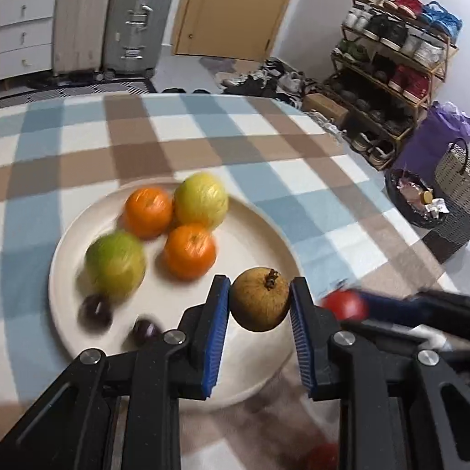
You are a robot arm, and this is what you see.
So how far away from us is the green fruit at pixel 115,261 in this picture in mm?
157 mm.

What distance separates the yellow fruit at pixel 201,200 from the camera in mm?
224 mm.

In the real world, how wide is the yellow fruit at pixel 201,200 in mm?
47 mm.

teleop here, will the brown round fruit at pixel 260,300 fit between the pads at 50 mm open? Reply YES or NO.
YES.

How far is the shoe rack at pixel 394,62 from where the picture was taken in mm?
1325 mm.

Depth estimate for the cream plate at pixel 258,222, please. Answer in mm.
261 mm.

